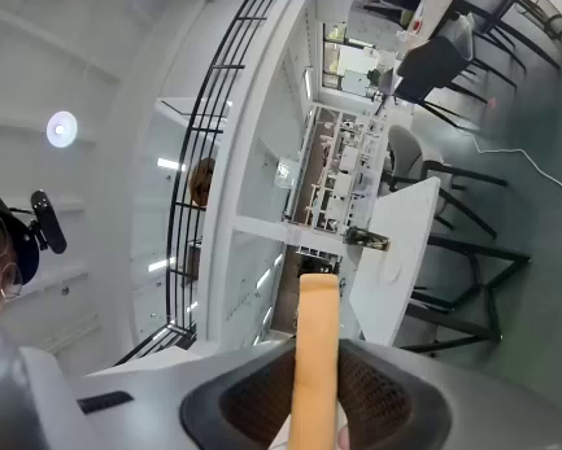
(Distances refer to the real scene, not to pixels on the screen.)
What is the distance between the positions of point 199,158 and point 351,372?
3.867m

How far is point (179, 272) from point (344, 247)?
311.8 centimetres

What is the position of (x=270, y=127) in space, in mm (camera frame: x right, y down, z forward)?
(-241, -1908, 3750)

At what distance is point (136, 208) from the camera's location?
3.935m

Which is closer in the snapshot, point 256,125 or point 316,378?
point 316,378

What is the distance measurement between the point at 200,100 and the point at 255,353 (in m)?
4.167

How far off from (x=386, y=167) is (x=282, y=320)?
19.752ft

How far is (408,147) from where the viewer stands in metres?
1.002

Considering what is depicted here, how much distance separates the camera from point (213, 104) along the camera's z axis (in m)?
3.204

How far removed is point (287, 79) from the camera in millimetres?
3947

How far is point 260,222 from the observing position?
3.001m

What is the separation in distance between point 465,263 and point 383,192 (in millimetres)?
2135

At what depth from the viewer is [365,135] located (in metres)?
2.697

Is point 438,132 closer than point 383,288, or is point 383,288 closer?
point 383,288

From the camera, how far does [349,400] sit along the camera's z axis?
0.076 metres

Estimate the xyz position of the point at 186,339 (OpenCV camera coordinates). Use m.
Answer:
(-2.057, 2.296, 3.592)

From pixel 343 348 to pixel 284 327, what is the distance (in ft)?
24.272

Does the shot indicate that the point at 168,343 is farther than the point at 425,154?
Yes

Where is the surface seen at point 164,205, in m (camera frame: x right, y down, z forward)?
(-2.898, -0.520, 4.689)

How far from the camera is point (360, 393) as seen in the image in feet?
0.229

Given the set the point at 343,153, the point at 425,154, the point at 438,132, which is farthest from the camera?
the point at 343,153

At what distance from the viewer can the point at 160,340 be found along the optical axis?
340.6 cm

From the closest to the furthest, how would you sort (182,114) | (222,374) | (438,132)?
(222,374), (438,132), (182,114)
